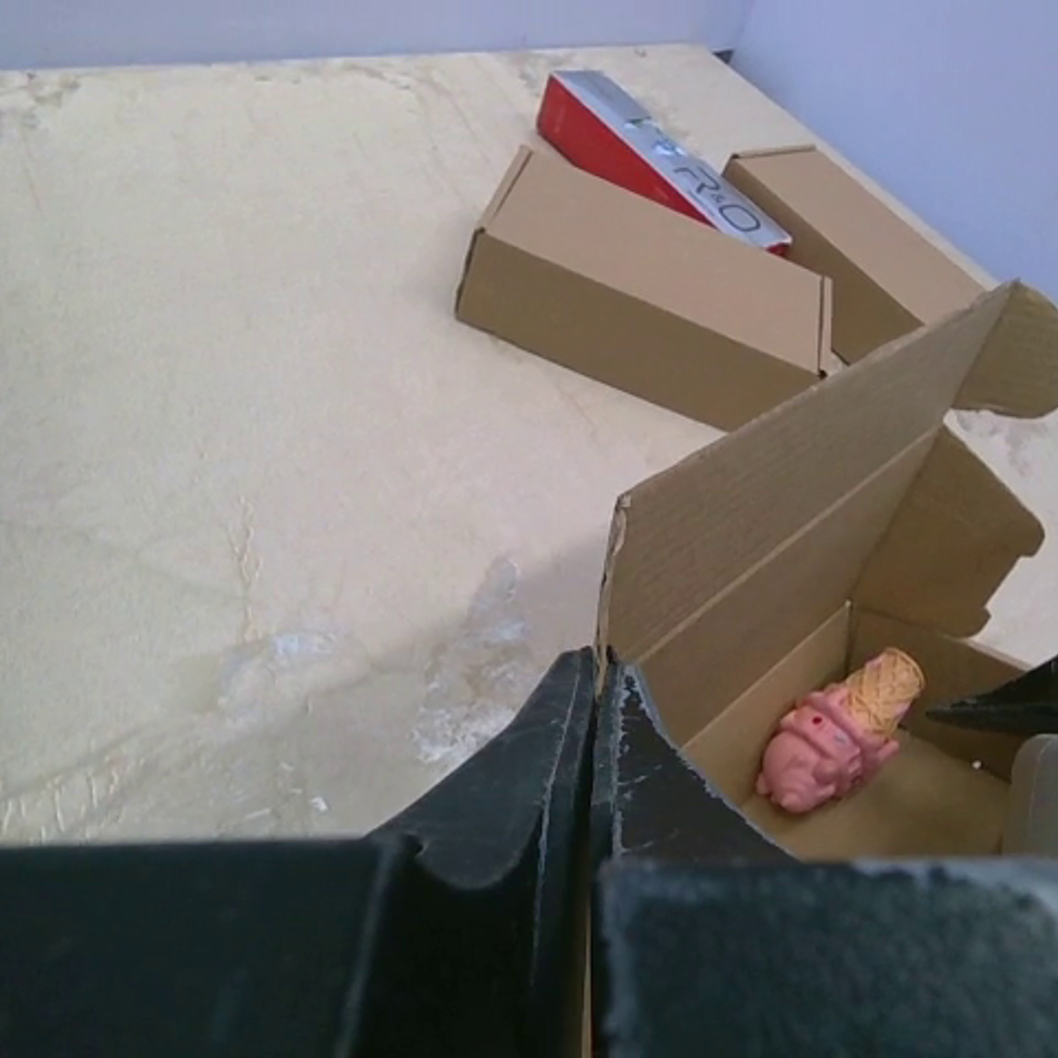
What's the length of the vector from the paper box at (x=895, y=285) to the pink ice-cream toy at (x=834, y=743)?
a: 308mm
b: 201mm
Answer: a
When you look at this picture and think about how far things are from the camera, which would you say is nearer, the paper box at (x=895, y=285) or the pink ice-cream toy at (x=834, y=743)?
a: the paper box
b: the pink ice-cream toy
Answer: b
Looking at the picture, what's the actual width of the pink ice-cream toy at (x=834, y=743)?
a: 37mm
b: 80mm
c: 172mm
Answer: a
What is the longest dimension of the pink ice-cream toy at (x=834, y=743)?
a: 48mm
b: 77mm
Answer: b
